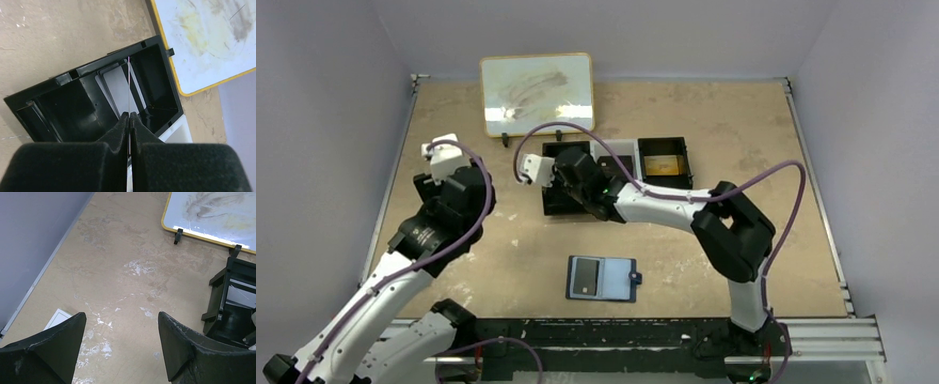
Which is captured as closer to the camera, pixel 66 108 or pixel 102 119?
pixel 66 108

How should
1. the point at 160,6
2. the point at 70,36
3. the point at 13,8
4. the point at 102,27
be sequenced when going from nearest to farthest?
the point at 13,8, the point at 70,36, the point at 102,27, the point at 160,6

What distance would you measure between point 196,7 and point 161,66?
0.478 ft

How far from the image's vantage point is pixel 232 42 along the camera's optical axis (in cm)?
29.2

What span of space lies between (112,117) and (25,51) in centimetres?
14.3

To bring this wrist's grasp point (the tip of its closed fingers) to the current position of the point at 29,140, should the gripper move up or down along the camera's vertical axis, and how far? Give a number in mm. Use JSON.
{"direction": "down", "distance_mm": 34}

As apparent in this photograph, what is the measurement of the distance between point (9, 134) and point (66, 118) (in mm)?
62

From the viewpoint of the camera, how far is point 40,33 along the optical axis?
187 mm

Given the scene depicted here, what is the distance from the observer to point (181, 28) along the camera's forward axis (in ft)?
0.91

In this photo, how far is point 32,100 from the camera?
142 mm

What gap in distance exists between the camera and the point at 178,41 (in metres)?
0.28

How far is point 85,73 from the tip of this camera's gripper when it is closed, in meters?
0.06

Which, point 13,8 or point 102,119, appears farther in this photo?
point 102,119

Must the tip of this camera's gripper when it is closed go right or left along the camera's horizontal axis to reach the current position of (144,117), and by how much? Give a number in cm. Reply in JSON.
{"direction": "right", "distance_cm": 2.3}

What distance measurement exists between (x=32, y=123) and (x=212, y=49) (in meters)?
0.31

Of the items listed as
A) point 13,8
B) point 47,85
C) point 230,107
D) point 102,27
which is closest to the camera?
point 47,85

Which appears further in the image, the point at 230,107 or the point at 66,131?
the point at 230,107

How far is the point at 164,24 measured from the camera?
10.70 inches

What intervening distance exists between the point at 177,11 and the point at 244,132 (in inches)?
17.05

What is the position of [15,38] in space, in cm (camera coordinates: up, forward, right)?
(6.7, 17.2, -12.8)

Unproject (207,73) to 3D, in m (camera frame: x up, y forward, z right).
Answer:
(0.049, 0.308, 0.152)

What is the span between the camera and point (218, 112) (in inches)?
18.59

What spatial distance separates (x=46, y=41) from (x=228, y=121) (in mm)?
545

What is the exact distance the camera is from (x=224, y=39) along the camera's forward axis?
28.9 centimetres

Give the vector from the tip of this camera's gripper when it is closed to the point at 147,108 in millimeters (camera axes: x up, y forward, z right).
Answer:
(-2, 123, 31)

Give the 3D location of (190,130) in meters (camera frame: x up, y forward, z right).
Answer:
(-0.079, 0.388, 0.149)

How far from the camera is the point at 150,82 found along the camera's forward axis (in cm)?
24.4
